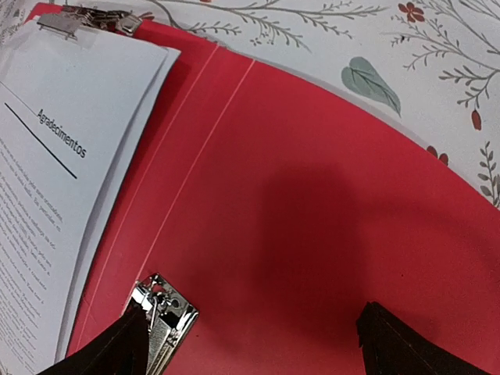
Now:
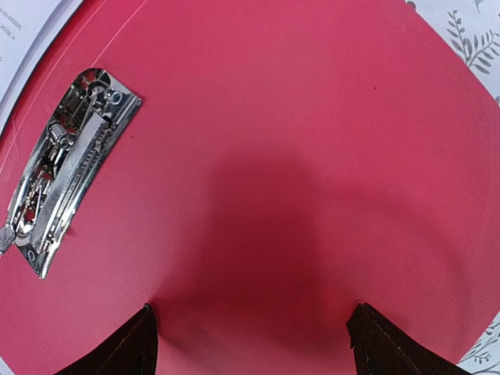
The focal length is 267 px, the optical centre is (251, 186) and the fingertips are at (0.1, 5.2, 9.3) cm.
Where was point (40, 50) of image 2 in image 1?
[93, 242]
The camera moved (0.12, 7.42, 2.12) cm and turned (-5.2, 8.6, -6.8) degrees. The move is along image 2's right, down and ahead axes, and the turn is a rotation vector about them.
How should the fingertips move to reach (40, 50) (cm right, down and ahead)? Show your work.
In image 1: (93, 242)
Lens distortion: too large to triangulate
Depth ~ 8.9 cm
Right of the camera ~ -10.2 cm
Down from the camera ~ -6.6 cm
Offset = (right, down, depth) - fingertips = (-10.2, -6.6, 8.9) - (0.1, 5.2, 9.3) = (-10.3, -11.8, -0.4) cm
Between the fingers? no
